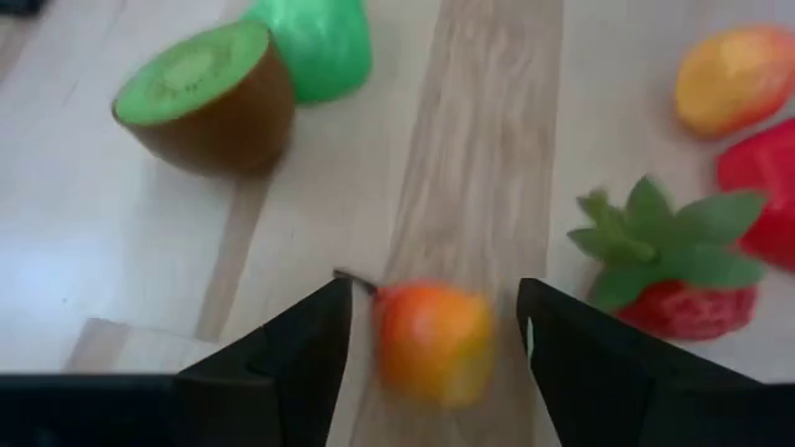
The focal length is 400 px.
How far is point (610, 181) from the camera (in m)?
0.125
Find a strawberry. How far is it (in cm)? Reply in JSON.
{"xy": [657, 273], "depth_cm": 8.9}
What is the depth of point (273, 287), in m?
0.122
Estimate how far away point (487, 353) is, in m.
0.105
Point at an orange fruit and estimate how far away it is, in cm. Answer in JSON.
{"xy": [733, 75], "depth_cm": 11.1}
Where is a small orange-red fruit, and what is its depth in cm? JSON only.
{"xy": [432, 342], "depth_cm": 10.0}
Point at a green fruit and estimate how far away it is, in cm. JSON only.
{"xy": [311, 45], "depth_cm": 13.0}
